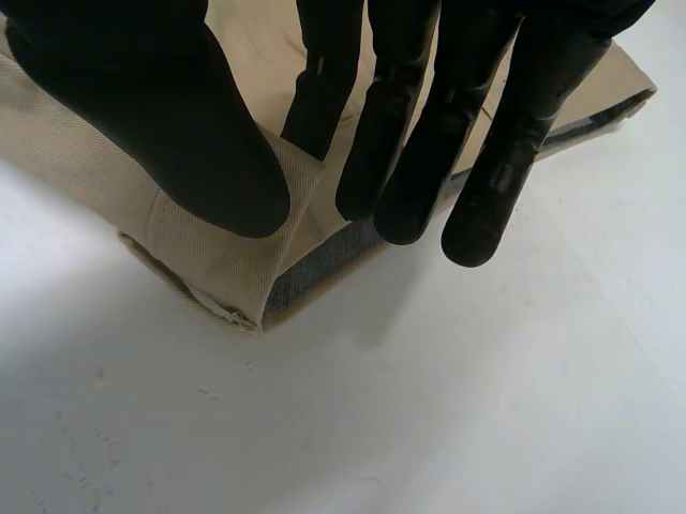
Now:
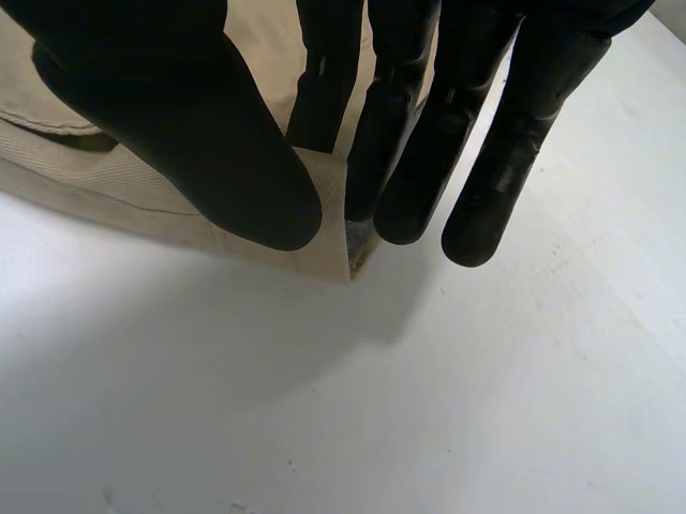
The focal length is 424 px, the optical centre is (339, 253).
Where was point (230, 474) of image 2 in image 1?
[198, 367]
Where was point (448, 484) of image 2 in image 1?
[382, 393]
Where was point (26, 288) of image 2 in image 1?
[38, 214]
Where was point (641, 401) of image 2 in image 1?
[577, 344]
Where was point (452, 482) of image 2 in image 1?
[386, 392]
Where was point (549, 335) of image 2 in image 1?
[497, 282]
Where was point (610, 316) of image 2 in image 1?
[562, 270]
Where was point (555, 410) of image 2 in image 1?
[491, 345]
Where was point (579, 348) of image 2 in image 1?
[525, 295]
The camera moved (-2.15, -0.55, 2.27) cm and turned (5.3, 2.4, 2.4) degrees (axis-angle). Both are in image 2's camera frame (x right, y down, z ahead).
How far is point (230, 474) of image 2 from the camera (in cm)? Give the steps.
In image 1: (198, 367)
Lens distortion: small
Corrected for the turn = (198, 367) rotated by (-5.3, -2.4, -2.4) degrees = (179, 419)
Disparity in y = 419 - 474 = -55 px
Pixels from centre = 419 - 253 = 166 px
Depth = (focal length × move down - pixels from centre × move ahead) / disparity = (424 × (-0.55) - 166 × 2.27) / (-55) = (-233.2 - 376.82) / (-55) = -610.02 / (-55) = 11.1 cm
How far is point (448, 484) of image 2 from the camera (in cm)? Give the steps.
In image 1: (382, 393)
Lens distortion: small
Corrected for the turn = (382, 393) rotated by (-5.3, -2.4, -2.4) degrees = (372, 436)
Disparity in x = 372 - 448 = -76 px
Pixels from centre = 372 - 339 = 33 px
Depth = (focal length × move right - pixels from centre × move ahead) / disparity = (424 × (-2.15) - 33 × 2.27) / (-76) = (-911.6 - 74.91) / (-76) = -986.51 / (-76) = 13.0 cm
